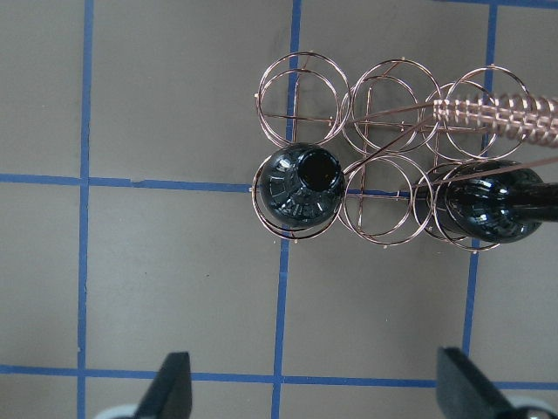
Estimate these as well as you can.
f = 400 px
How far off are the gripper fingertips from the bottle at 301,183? 10.7 cm
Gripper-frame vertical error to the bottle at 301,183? 6.6 cm up
